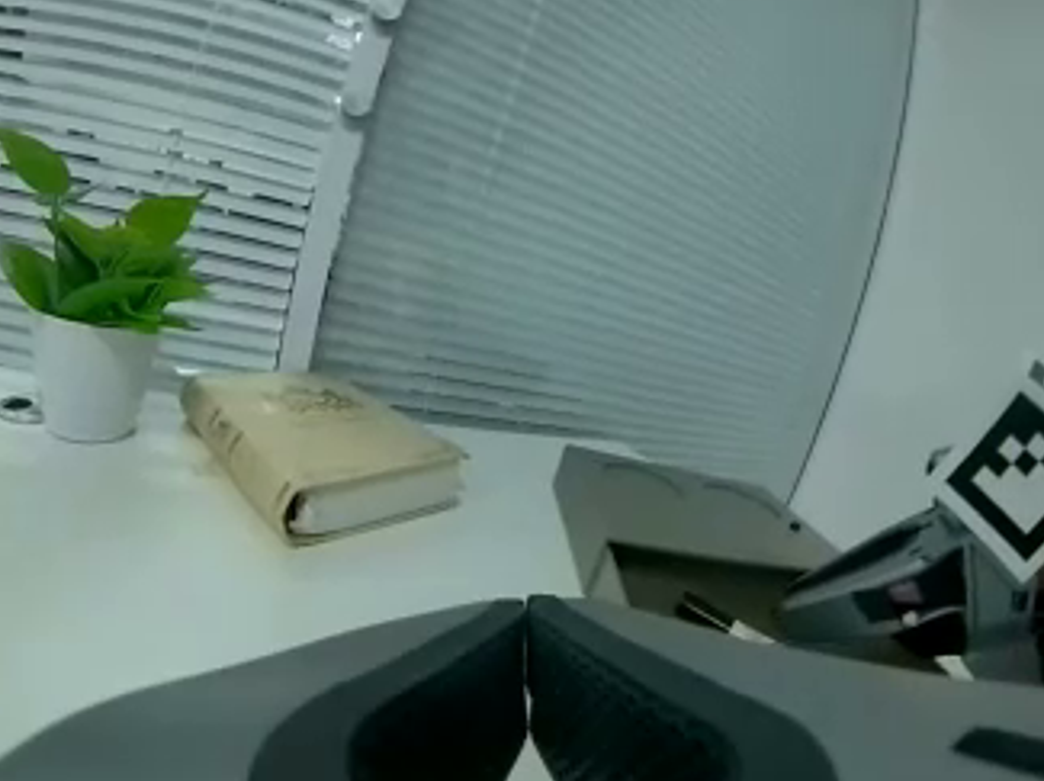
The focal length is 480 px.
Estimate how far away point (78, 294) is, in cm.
23.9
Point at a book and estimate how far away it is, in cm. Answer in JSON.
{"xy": [326, 464], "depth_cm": 29.6}
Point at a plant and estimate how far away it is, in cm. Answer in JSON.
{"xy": [114, 284], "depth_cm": 25.6}
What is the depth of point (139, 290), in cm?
28.1
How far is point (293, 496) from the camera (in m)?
0.273
